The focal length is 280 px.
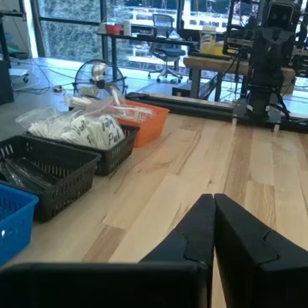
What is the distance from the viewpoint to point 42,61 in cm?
509.4

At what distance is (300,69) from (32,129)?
487mm

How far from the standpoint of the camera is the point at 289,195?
1.342ft

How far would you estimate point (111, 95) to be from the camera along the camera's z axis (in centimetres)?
67.0

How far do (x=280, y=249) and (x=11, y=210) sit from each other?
32.1 centimetres

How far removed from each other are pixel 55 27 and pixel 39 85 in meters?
1.307

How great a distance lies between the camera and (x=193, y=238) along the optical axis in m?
0.067

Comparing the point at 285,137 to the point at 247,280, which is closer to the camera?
the point at 247,280

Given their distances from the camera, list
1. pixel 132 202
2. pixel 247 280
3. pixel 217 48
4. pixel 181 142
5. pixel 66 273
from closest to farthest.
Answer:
1. pixel 66 273
2. pixel 247 280
3. pixel 132 202
4. pixel 181 142
5. pixel 217 48

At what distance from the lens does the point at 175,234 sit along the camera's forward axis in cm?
7.1

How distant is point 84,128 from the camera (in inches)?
17.84

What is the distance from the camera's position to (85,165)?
37.6cm

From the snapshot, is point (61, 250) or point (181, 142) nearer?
point (61, 250)

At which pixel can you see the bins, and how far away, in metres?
(45,167), 0.453 metres

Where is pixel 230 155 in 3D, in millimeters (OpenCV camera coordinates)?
(153, 3, 540)

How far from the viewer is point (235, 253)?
0.070 meters

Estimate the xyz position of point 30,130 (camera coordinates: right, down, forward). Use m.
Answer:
(-0.192, -0.037, 0.464)

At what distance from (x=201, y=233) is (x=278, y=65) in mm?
516
